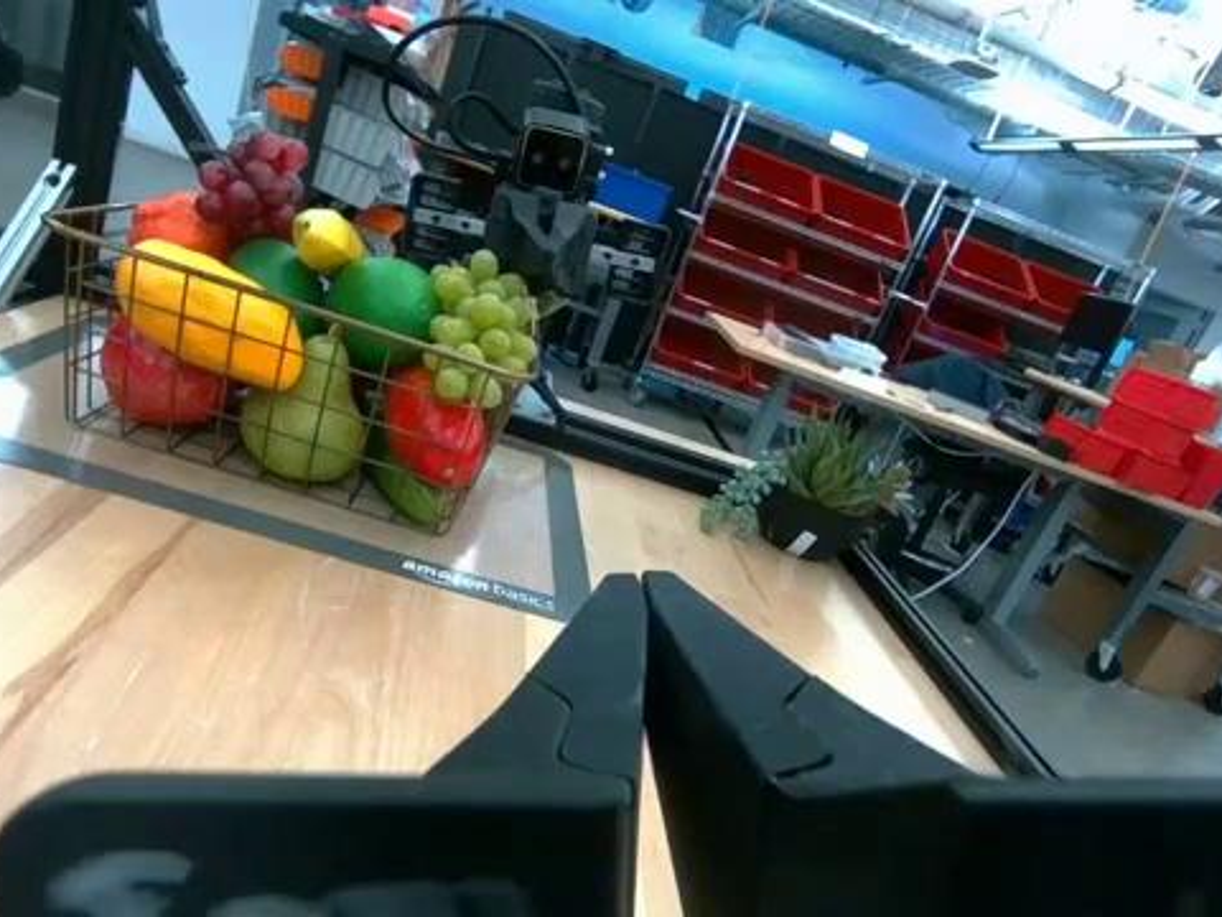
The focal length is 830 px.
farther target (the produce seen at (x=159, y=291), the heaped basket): the heaped basket
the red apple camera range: 19.2 inches
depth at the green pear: 19.3 inches
